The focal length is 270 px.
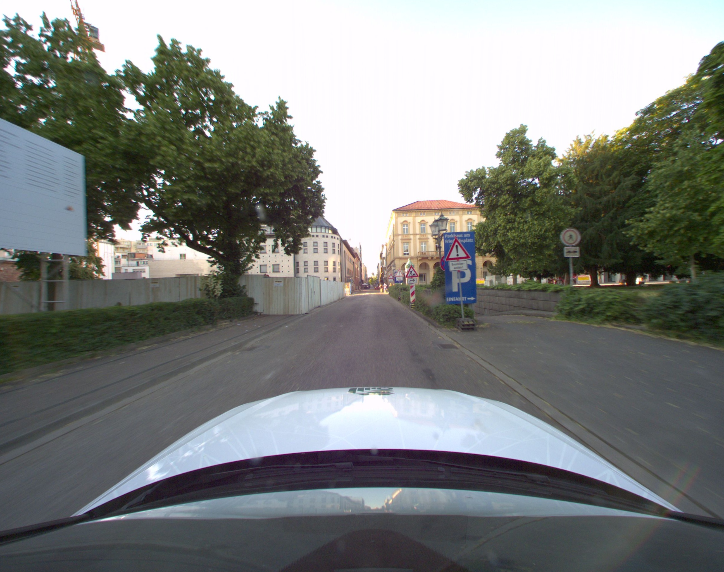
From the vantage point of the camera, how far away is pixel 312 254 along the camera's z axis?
51367mm

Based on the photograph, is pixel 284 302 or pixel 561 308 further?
pixel 284 302

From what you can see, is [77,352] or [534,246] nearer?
[77,352]

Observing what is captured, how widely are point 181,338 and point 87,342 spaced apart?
2297mm

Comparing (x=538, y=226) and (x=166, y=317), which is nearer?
(x=166, y=317)

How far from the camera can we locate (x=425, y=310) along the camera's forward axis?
12.4m

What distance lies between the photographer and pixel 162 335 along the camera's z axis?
26.3 ft

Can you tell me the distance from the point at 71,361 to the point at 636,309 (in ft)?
45.0

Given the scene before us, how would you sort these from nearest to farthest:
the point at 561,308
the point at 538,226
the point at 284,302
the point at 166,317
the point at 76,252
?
the point at 76,252 < the point at 166,317 < the point at 561,308 < the point at 284,302 < the point at 538,226

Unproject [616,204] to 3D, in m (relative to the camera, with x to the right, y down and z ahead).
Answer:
(22.82, -7.18, 24.73)

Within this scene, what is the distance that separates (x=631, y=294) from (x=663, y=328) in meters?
1.69

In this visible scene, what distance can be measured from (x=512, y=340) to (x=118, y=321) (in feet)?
31.5

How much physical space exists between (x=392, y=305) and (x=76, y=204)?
1650 centimetres

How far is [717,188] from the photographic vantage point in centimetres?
1367

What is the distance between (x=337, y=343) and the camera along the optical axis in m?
7.01

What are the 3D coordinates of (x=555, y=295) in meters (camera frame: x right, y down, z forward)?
(7.31, 0.42, 10.48)

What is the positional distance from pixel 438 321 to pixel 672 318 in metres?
5.70

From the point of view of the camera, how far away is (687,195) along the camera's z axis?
14.3 m

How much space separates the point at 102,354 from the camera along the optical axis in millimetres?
6159

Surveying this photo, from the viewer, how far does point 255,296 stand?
570 inches

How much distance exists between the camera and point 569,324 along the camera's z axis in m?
8.17

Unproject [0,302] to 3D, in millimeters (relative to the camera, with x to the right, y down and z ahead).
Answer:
(-19356, 921, 14311)

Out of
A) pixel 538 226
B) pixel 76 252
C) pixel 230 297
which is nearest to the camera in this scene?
pixel 76 252
